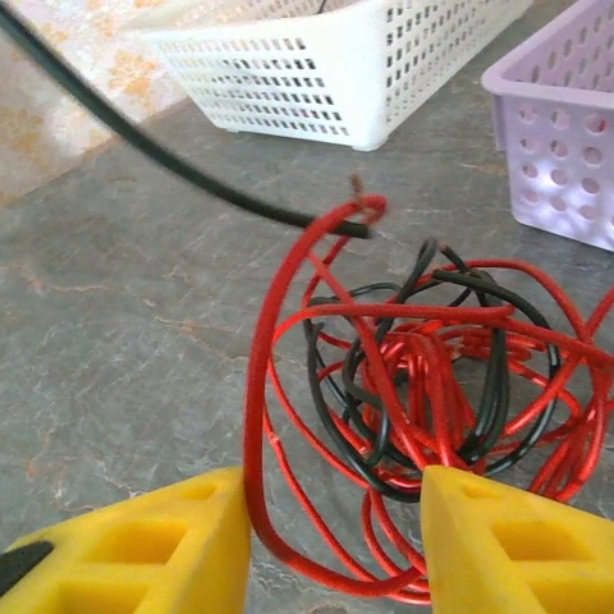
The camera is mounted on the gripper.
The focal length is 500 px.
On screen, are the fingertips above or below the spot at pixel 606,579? above
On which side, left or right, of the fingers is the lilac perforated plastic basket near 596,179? right
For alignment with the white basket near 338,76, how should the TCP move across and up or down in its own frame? right by 0.001 m, then up by 0.064 m
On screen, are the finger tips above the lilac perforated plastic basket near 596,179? no
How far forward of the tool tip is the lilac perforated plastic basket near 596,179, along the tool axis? 0.144 m
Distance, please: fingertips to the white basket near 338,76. 0.277 m
